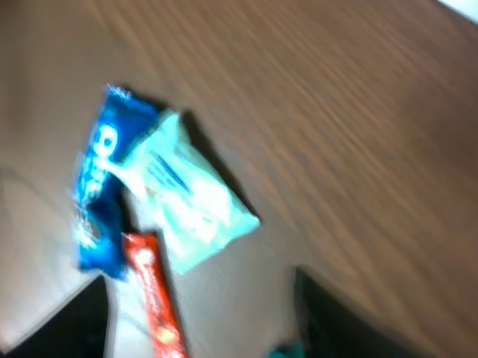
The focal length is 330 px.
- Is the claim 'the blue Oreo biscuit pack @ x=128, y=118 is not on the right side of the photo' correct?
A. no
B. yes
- B. yes
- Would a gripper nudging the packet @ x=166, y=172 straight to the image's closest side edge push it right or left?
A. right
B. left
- B. left
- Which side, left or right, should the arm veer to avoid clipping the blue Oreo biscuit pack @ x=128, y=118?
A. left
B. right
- B. right
